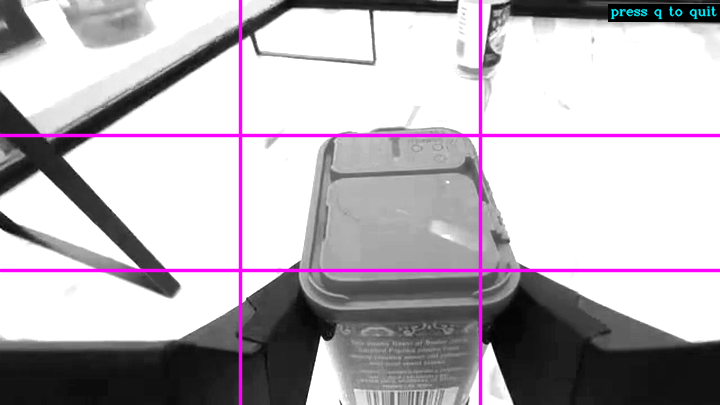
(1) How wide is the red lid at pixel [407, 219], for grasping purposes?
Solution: 4.4 cm
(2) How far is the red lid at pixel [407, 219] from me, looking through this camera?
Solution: 8.1 cm
